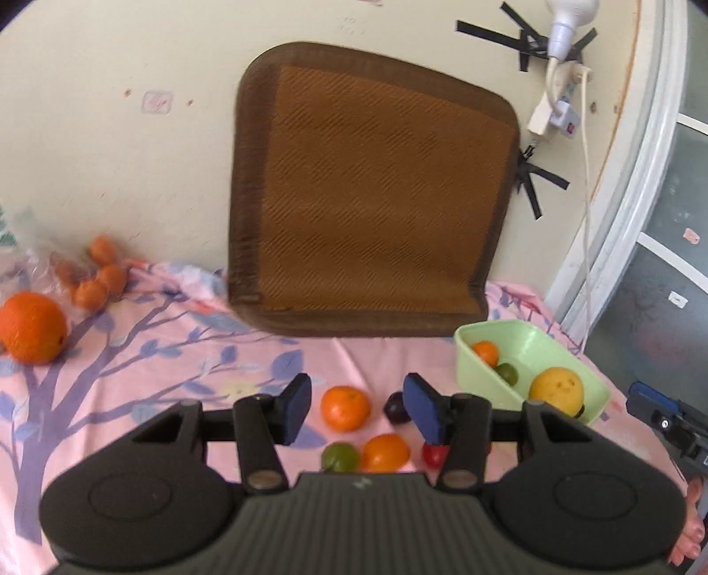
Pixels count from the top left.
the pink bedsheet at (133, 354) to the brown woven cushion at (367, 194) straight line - 0.314 m
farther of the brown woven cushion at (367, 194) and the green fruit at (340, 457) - the brown woven cushion
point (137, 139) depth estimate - 0.267 m
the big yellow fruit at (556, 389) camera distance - 0.290 m
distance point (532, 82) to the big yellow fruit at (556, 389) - 0.441 m
